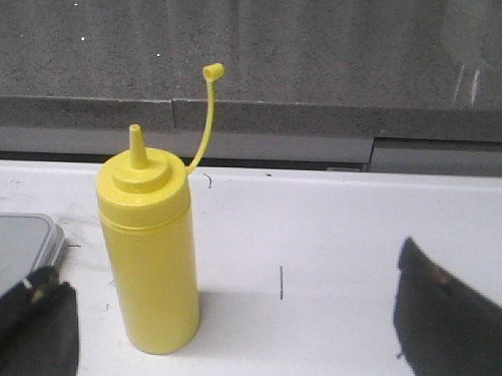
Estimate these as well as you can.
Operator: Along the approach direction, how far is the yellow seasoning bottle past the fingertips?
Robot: 181mm
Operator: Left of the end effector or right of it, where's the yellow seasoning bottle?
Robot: Left
